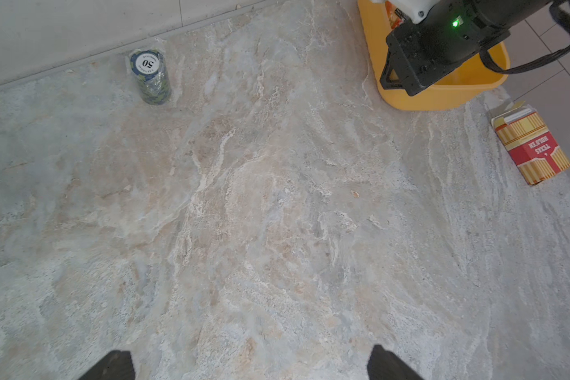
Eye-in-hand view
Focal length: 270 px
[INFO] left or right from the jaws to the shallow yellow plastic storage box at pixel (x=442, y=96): right
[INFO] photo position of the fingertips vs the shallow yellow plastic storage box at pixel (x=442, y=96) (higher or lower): lower
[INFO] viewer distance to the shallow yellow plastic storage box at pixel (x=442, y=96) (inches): 13.8
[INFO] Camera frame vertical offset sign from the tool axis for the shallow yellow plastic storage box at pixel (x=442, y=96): up
